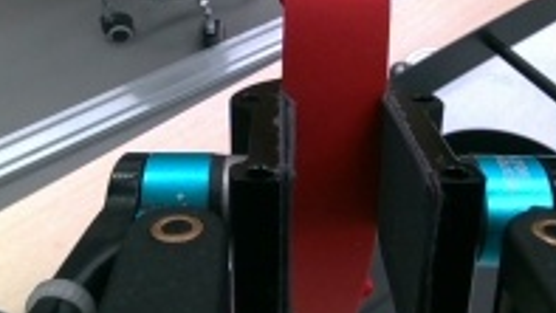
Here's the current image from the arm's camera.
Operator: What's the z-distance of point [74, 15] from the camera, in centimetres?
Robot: 132.8 cm.
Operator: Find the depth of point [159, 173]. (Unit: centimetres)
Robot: It's about 8.7 cm away.
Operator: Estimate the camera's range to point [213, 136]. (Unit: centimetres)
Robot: That's 44.6 cm.
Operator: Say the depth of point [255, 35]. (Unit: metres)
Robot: The camera is 1.312 m from point [255, 35].
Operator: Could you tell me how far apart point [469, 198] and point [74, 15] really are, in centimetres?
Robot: 137.6 cm or so.
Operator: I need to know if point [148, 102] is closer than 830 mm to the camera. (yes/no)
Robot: No.
